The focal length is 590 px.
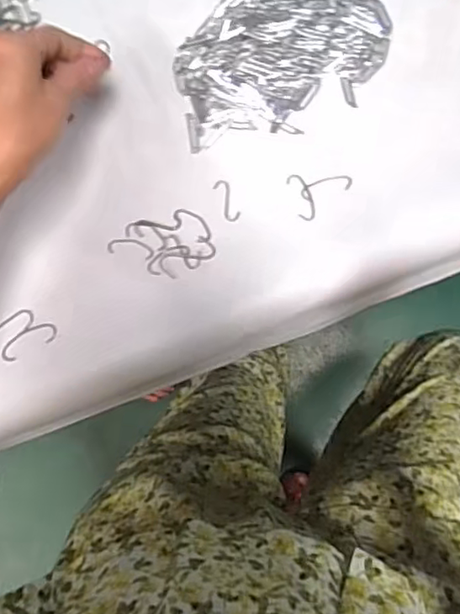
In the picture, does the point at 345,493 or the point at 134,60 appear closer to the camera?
the point at 134,60

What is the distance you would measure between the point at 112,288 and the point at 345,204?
0.591 feet

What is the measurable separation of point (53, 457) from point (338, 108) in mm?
955

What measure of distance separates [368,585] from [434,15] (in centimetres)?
41.7

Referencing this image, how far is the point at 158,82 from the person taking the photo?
1.452 feet

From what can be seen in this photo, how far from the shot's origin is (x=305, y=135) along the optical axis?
43.3cm

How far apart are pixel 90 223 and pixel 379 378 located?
18.00 inches

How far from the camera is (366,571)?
0.40m

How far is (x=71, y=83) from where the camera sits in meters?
0.36

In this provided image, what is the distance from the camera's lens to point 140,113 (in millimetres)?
440

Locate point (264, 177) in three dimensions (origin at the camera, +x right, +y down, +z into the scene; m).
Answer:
(0.026, -0.096, 0.431)

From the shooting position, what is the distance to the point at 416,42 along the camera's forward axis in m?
0.44

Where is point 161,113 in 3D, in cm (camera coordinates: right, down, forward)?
(-5.2, -14.7, 44.0)

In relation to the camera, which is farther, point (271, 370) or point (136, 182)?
point (271, 370)

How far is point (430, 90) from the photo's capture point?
431 millimetres

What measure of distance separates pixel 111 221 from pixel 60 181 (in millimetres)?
49

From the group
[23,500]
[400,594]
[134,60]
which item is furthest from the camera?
[23,500]

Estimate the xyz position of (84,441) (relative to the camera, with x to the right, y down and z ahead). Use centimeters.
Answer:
(-27.9, 25.8, 115.9)

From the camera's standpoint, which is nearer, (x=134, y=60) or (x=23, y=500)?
(x=134, y=60)

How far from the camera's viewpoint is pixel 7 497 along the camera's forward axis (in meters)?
1.19

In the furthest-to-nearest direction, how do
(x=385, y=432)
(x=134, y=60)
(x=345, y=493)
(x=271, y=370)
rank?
(x=271, y=370) → (x=385, y=432) → (x=345, y=493) → (x=134, y=60)

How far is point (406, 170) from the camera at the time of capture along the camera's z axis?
0.43 metres

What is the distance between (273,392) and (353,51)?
1.382 feet
